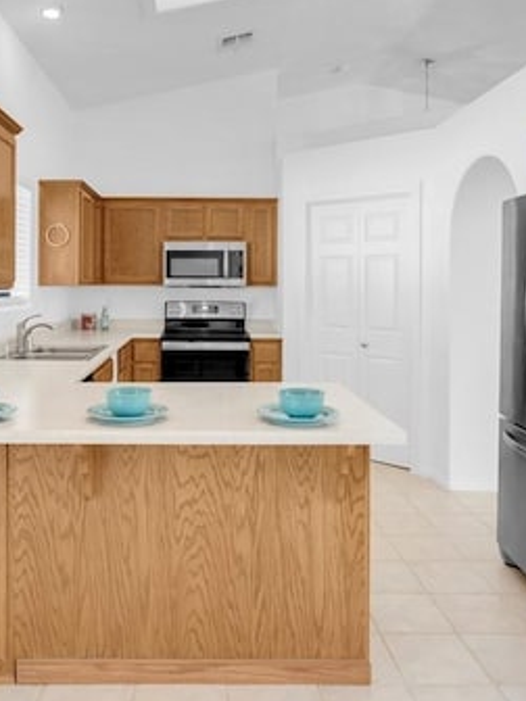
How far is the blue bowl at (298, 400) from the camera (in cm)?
222.1
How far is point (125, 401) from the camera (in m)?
2.23
